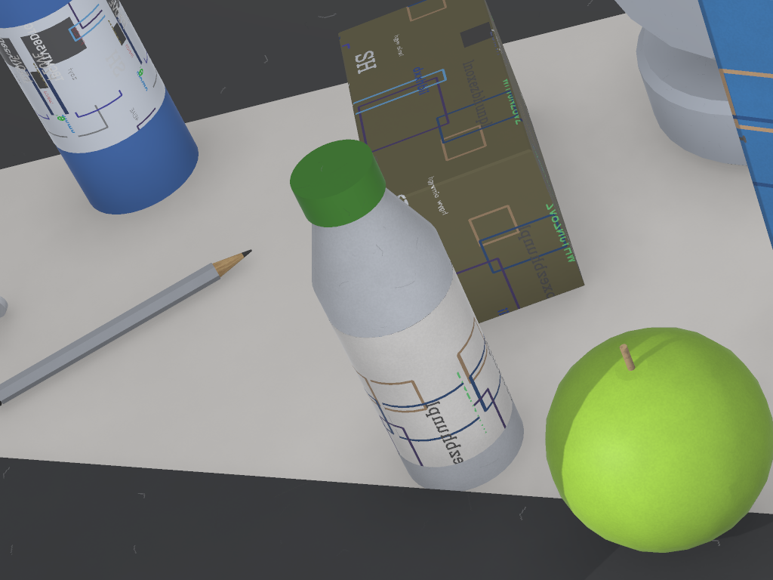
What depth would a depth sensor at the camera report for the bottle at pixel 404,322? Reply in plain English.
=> The depth of the bottle at pixel 404,322 is 66.3 centimeters.
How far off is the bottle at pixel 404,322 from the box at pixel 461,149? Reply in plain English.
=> The distance from the box at pixel 461,149 to the bottle at pixel 404,322 is 10.9 centimeters.
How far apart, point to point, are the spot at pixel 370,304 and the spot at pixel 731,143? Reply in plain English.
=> As the crow flies, the spot at pixel 370,304 to the spot at pixel 731,143 is 20.5 centimeters.
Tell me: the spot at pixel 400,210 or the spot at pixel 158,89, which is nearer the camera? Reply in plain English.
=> For the spot at pixel 400,210 versus the spot at pixel 158,89, closer to the camera is the spot at pixel 400,210.
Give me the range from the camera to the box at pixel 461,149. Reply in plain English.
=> From where the picture was taken, the box at pixel 461,149 is about 74.6 centimeters away.
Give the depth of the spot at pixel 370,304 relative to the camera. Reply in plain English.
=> In this image, the depth of the spot at pixel 370,304 is roughly 65.7 centimeters.
